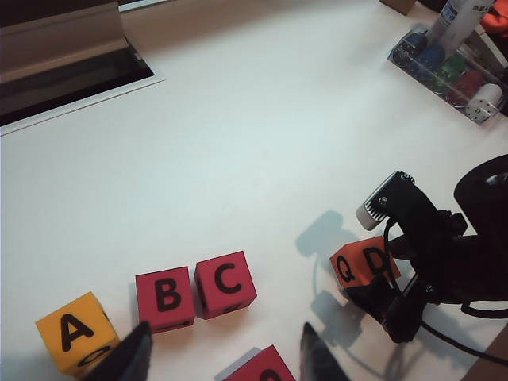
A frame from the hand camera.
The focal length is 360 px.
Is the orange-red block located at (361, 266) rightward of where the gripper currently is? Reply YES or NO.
YES
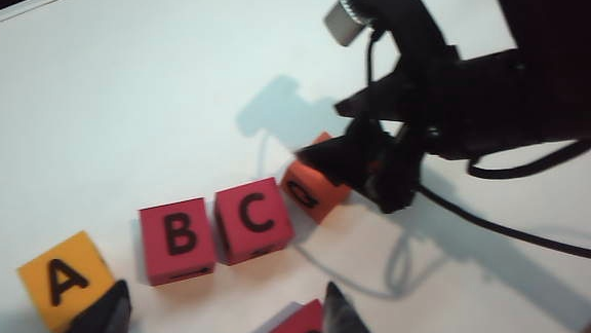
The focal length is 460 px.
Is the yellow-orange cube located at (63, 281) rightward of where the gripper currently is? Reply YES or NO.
NO
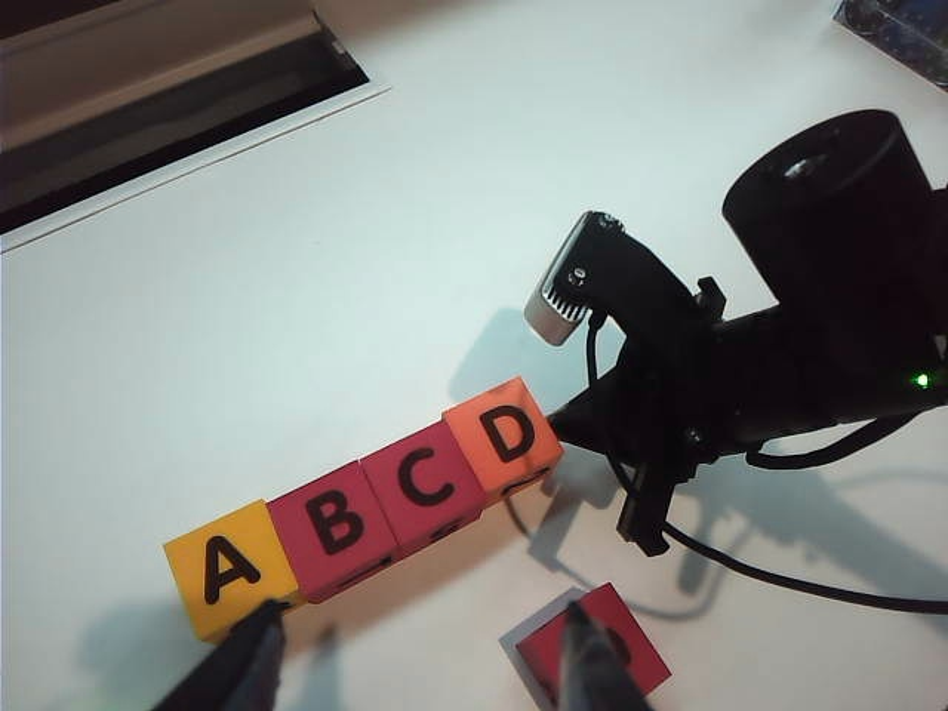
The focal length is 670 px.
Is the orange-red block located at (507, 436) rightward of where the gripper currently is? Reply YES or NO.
YES
